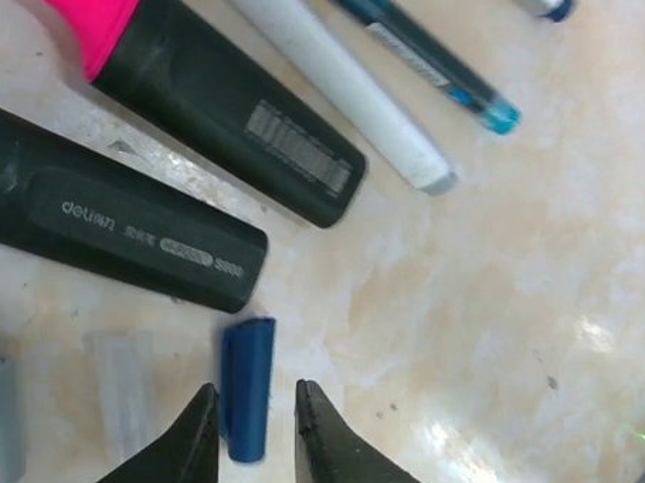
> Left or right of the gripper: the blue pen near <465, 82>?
right
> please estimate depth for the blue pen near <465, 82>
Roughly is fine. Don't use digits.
eighteen centimetres
